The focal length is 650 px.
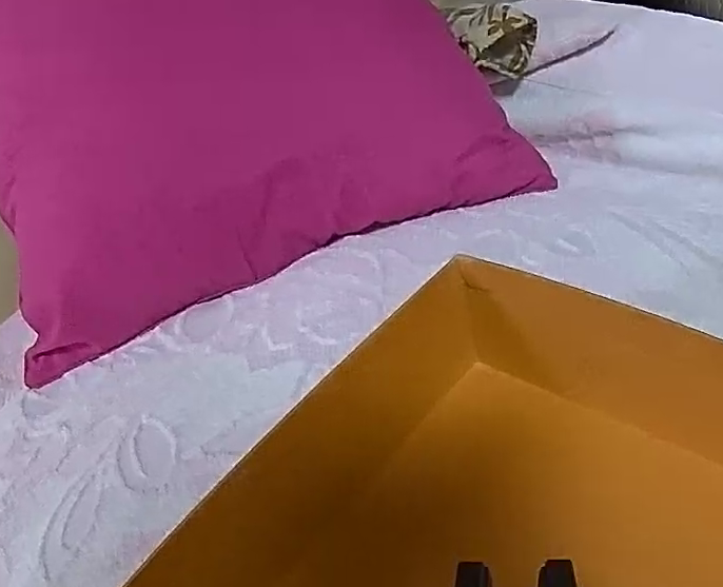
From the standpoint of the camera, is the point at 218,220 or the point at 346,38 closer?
the point at 218,220

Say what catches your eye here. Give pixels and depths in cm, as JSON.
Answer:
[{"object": "orange box", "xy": [719, 387], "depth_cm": 19.9}]

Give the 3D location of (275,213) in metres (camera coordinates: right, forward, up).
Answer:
(-0.054, 0.398, 0.050)

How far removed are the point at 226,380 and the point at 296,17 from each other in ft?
0.832

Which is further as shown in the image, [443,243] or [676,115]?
[676,115]

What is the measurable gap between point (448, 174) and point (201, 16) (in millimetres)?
206

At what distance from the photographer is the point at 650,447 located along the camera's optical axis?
232 mm

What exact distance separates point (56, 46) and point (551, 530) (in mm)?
412

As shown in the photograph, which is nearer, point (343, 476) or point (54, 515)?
point (343, 476)

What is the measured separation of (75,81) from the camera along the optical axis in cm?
37.5

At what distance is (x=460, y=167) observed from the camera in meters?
0.443

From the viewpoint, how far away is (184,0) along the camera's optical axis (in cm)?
40.7

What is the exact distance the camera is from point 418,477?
251 millimetres

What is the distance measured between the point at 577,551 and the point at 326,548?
0.315ft

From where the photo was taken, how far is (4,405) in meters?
0.379

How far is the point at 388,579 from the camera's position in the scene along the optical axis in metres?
0.219

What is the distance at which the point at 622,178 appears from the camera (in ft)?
1.546

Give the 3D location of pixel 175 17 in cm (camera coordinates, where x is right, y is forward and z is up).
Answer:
(-13.2, 40.1, 18.9)
